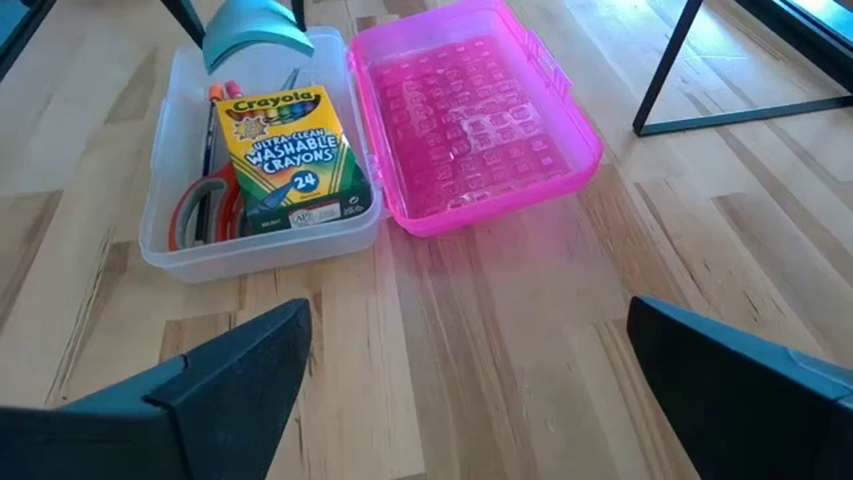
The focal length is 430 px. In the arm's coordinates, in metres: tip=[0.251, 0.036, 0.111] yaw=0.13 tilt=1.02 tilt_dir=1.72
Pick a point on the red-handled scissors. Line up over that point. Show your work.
Red-handled scissors: at (197, 214)
Where the gripper would land: (462, 440)
Gap right in the image ≈ -0.164 m
Gap up in the image ≈ 0.131 m
Image right, in the arm's axes = (cos(yaw), sin(yaw)) = (cos(0.13), sin(0.13)) = (0.992, 0.130)
Image up, in the arm's axes = (-sin(yaw), cos(yaw)) = (-0.130, 0.992)
Move = gap right * image right + gap up * image up = -0.164 * (0.992, 0.130) + 0.131 * (-0.130, 0.992) = (-0.180, 0.109) m
Target = tip + move = (0.251, 0.036) + (-0.180, 0.109) = (0.071, 0.145) m
Distance to move = sqrt((-0.180)^2 + 0.109^2) = 0.210 m
Lined up to begin with (within 0.02 m)? 0.210 >= 0.02, so no
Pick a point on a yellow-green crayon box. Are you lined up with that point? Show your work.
Yellow-green crayon box: at (287, 158)
Where the gripper would land: (462, 440)
Gap right in the image ≈ -0.100 m
Gap up in the image ≈ 0.146 m
Image right, in the arm's axes = (cos(yaw), sin(yaw)) = (cos(0.13), sin(0.13)) = (0.992, 0.130)
Image up, in the arm's axes = (-sin(yaw), cos(yaw)) = (-0.130, 0.992)
Move = gap right * image right + gap up * image up = -0.100 * (0.992, 0.130) + 0.146 * (-0.130, 0.992) = (-0.118, 0.132) m
Target = tip + move = (0.251, 0.036) + (-0.118, 0.132) = (0.133, 0.168) m
Distance to move = sqrt((-0.118)^2 + 0.132^2) = 0.177 m
Lined up (within 0.02 m)? 0.177 >= 0.02, so no
